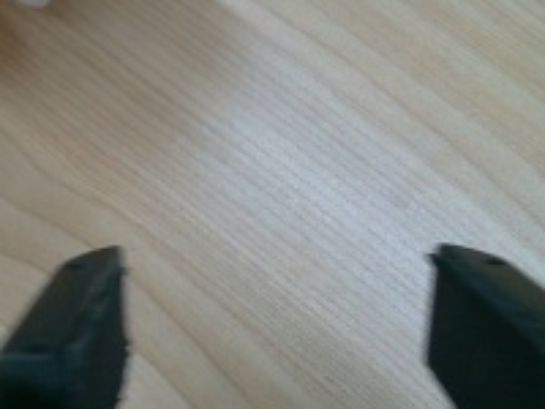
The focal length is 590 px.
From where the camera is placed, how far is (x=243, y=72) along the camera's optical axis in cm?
19.6

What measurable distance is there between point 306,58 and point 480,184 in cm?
6.8

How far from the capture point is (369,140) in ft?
0.63

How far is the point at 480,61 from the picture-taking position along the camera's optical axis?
203 millimetres

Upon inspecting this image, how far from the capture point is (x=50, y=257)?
170 mm

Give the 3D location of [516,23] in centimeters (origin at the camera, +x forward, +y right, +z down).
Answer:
(20.9, 8.1, -6.0)

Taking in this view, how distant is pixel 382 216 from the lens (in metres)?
0.18

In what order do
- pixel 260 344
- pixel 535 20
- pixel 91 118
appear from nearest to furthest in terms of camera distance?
pixel 260 344
pixel 91 118
pixel 535 20

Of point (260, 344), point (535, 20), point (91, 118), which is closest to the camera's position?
point (260, 344)

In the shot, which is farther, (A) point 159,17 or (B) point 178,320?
(A) point 159,17

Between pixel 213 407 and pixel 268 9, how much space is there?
13.1cm

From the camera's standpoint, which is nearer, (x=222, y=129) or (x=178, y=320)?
(x=178, y=320)

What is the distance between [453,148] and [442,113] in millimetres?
13

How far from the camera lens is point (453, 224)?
0.18 meters

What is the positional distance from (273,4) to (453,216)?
0.09 metres

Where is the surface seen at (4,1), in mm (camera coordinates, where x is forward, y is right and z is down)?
(200, -92, -69)

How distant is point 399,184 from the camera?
0.19 metres

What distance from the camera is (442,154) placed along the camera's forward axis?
0.19 meters

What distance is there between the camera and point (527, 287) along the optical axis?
0.282 ft

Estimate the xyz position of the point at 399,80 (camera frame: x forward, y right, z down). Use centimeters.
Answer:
(19.9, 4.1, -4.0)

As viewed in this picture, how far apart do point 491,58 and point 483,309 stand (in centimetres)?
14.1
